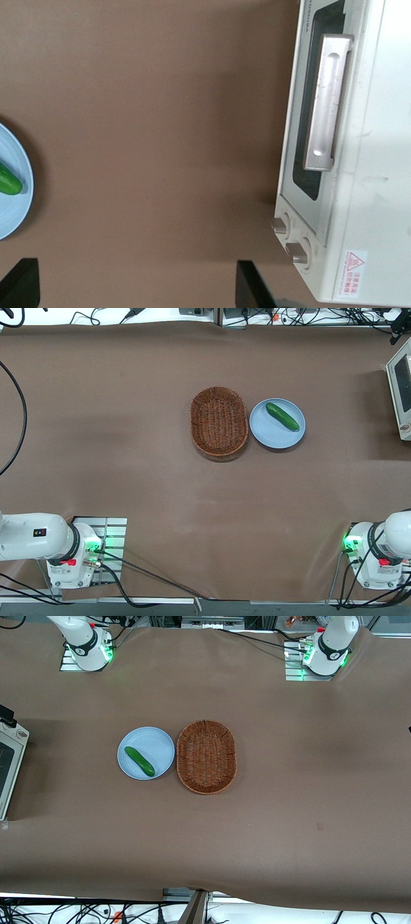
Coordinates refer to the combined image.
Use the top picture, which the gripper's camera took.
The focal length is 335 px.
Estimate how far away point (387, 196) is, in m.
0.322
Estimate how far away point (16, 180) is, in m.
0.515
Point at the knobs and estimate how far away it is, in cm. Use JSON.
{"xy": [296, 251], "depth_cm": 39.3}
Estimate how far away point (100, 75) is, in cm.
50.3
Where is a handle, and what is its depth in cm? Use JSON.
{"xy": [327, 101], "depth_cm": 31.9}
